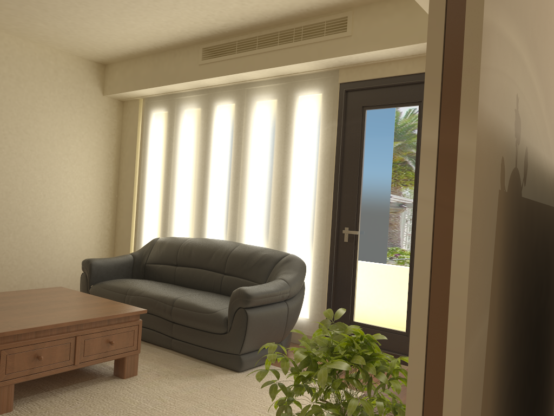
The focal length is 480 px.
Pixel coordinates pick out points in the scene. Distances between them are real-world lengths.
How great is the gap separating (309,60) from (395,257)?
189 centimetres

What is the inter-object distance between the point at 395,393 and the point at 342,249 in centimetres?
233

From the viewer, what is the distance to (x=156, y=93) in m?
5.89

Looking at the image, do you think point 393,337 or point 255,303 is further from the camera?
point 393,337

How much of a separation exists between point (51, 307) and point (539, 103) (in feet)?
10.6

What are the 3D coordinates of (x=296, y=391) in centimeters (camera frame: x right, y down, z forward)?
(5, 51, 134)

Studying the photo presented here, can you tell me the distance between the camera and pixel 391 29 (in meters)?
3.82

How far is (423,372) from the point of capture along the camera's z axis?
975 millimetres

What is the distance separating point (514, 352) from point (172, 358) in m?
3.12

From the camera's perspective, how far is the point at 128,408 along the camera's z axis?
292cm

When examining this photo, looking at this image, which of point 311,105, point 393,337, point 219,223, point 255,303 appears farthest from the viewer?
point 219,223

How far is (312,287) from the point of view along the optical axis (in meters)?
4.49

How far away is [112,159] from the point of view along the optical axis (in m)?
6.33

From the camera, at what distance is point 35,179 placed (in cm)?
554

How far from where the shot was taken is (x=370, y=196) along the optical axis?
4.26m

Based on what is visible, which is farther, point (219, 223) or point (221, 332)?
point (219, 223)

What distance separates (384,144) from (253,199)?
1.49 metres

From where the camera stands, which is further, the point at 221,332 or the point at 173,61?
the point at 173,61

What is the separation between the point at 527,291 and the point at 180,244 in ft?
13.2

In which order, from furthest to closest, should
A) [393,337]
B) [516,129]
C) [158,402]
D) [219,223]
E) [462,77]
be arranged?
[219,223], [393,337], [158,402], [516,129], [462,77]

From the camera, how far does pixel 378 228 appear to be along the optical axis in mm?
4200

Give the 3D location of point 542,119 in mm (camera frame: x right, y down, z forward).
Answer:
(851, -282, 1538)

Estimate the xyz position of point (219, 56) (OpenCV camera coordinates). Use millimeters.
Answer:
(-624, -1654, 5249)
